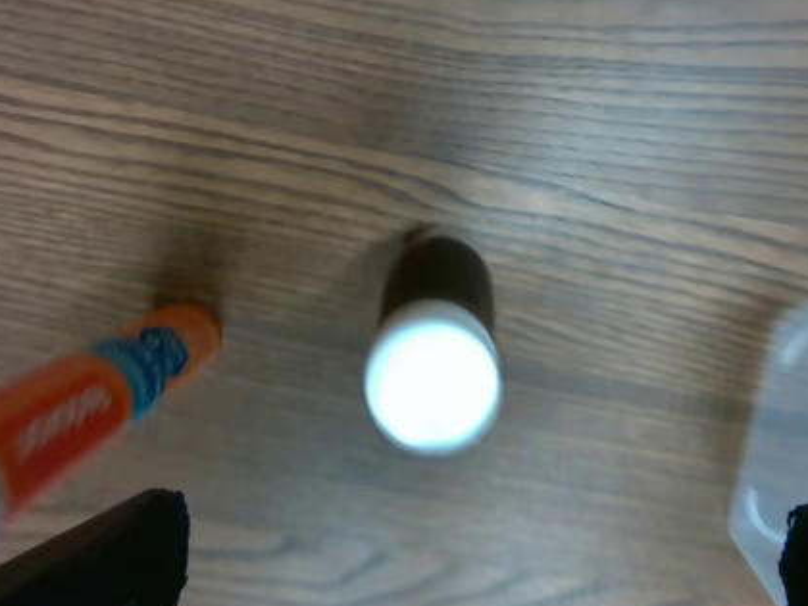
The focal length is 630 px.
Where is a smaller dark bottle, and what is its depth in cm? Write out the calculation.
Position in the image: (431, 364)
Edges: (376, 341), (493, 341)
Span in pixels = 493 - 376 = 117 px
Actual span ≈ 2.5 cm
Depth = focal length · actual span / span in pixels = 630 · 2.5 / 117 = 13.5 cm
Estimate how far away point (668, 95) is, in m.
0.231
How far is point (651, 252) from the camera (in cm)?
24.2
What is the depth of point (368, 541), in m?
0.261
